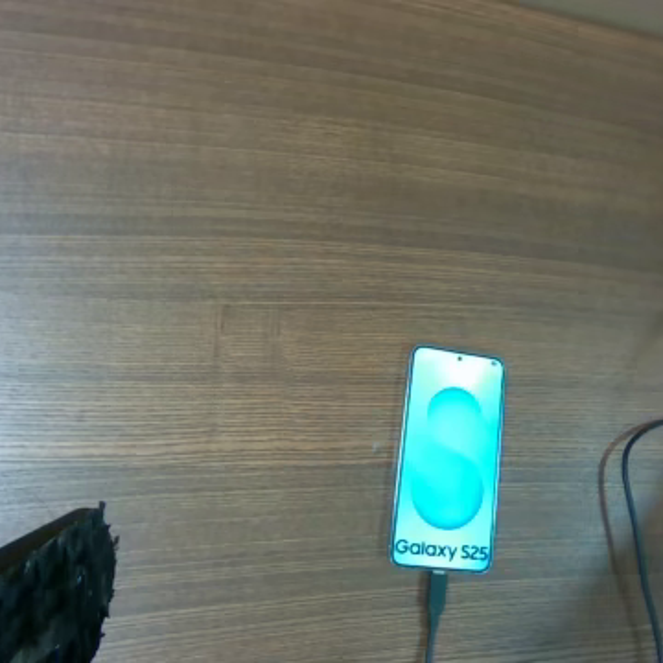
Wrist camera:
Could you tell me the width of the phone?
about 2.8 in

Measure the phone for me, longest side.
about 5.6 in

